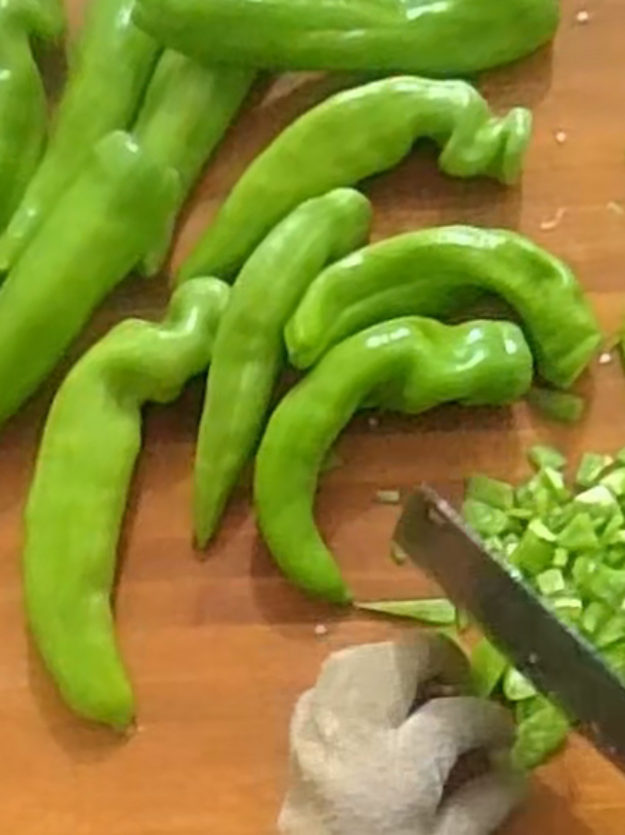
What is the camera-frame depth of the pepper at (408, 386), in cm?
49.1
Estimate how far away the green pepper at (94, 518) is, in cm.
49.1
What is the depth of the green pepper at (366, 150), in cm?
51.1
